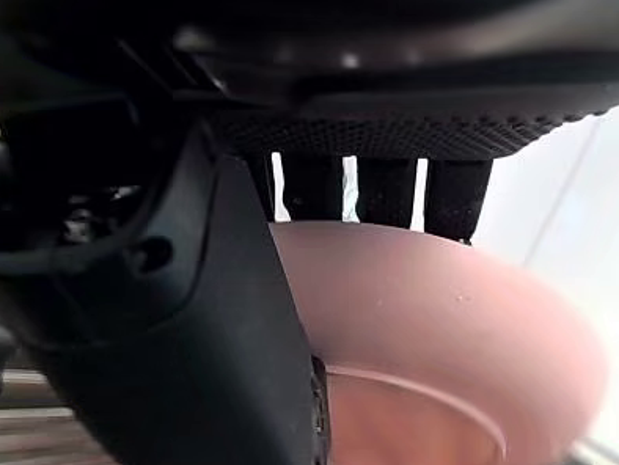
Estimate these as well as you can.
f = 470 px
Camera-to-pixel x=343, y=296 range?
9.4 cm
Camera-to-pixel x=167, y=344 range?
5.6 cm
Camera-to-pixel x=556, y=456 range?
9.2 cm
